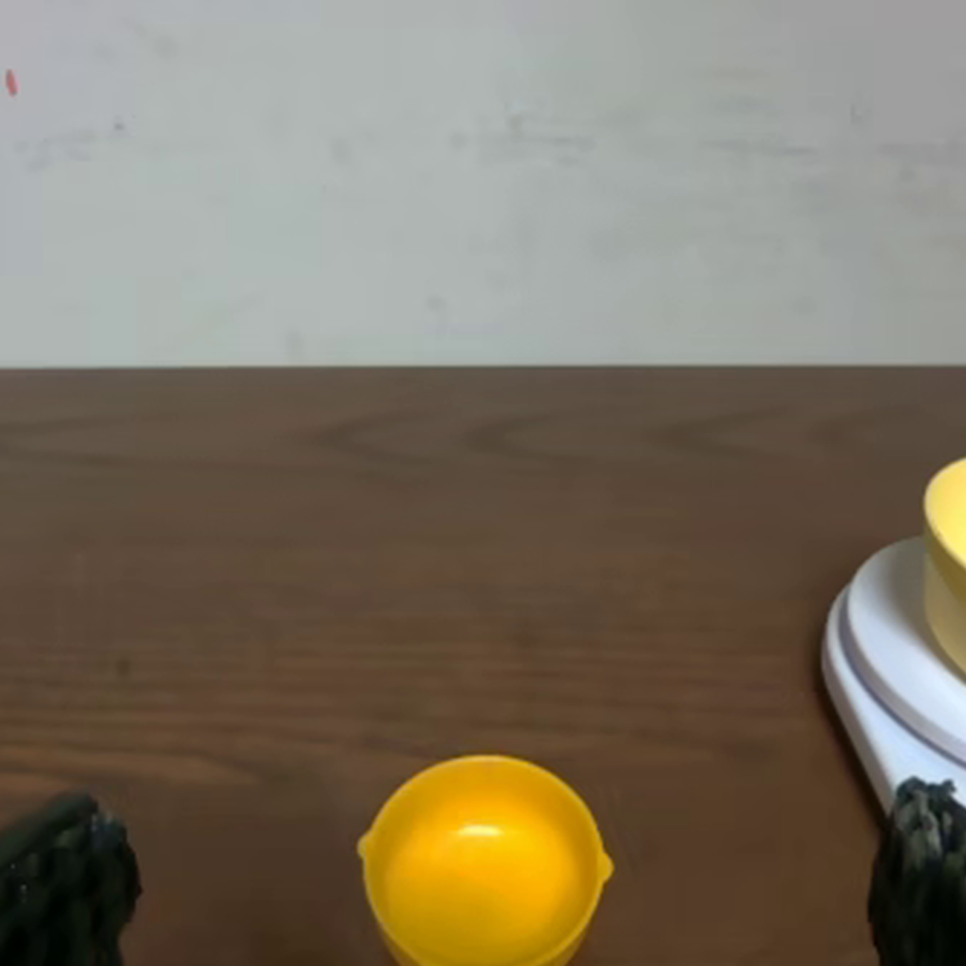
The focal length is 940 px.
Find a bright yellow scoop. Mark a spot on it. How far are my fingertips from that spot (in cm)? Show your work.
Where the fingertips would meet: at (504, 855), depth ≈ 9.5 cm
Bright yellow scoop: at (488, 866), depth ≈ 27.1 cm
Ahead = object depth - fingertip depth = 27.1 - 9.5 = 17.6 cm
Right of the fingertips ≈ -0.6 cm
Down from the fingertips ≈ 6.6 cm
Distance = √(ahead² + right² + down²) = √(17.6² + (-0.6)² + 6.6²) = 18.8 cm
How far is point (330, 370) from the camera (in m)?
0.592
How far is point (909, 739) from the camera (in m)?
0.306
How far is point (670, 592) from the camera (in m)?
0.406
